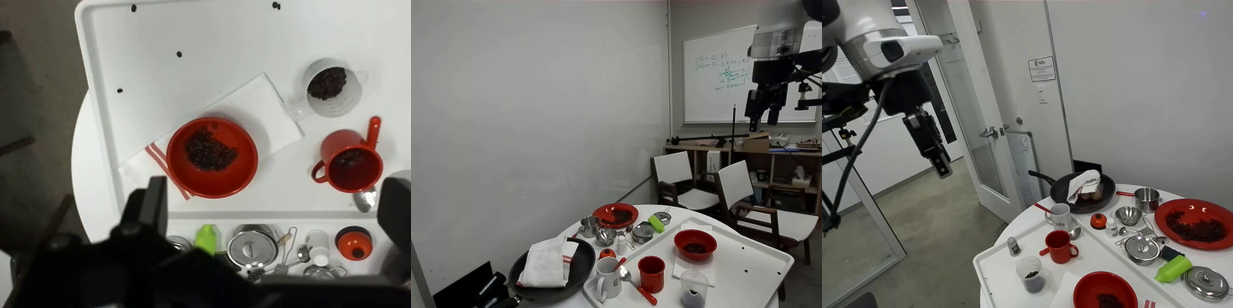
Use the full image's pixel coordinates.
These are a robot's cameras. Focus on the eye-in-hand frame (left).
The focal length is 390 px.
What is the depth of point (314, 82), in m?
0.662
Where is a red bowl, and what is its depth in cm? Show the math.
Position in the image: (222, 181)
Edge pixels: (165, 158), (257, 158)
Size in the image = 257 − 165 = 92 px
True size ≈ 16.8 cm
Depth = focal length × true size ÷ size in the image = 390 × 16.8 ÷ 92 = 71.2 cm
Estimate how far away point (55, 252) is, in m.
0.103
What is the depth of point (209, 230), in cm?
81.9
